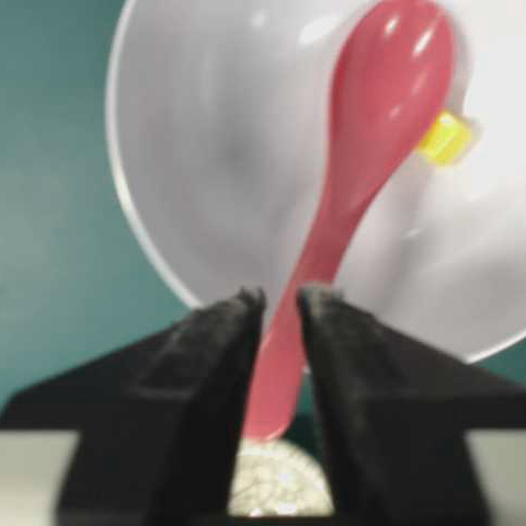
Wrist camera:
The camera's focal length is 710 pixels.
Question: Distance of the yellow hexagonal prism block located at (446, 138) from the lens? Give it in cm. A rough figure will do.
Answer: 24

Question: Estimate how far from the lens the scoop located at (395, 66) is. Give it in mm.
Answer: 241

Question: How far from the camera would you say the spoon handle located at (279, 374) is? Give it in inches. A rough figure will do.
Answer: 8

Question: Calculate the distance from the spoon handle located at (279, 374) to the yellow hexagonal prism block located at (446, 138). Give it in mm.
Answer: 98

